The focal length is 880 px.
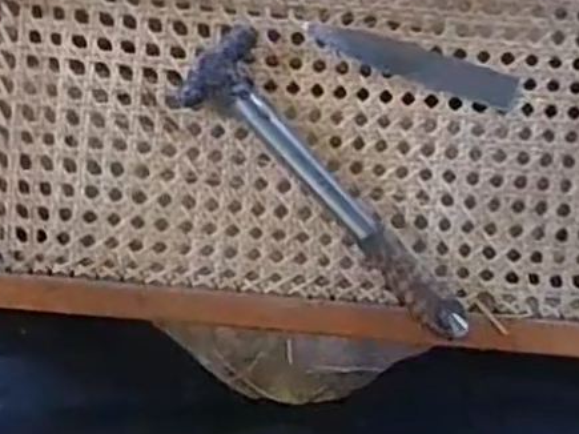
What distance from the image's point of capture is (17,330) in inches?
23.36

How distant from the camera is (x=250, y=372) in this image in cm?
102.9

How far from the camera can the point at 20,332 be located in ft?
1.948

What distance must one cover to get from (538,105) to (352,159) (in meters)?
0.122

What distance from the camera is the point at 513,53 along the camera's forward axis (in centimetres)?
56.7

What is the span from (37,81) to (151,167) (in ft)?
0.288

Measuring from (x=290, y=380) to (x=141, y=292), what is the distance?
47.1cm

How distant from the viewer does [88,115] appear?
55.0cm

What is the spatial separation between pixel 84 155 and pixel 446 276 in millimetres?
243

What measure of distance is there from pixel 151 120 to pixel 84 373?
18.7 cm

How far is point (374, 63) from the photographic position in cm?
56.3

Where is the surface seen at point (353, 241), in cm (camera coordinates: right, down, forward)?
(4.1, 1.6, 56.3)

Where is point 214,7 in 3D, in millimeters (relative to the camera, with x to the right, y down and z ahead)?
(-47, -131, 553)

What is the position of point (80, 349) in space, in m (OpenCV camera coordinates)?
(-0.147, 0.093, 0.607)

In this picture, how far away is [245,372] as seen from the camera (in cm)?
103.3

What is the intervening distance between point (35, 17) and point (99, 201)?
0.394 feet

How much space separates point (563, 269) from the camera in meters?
0.571

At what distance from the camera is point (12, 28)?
0.542 m
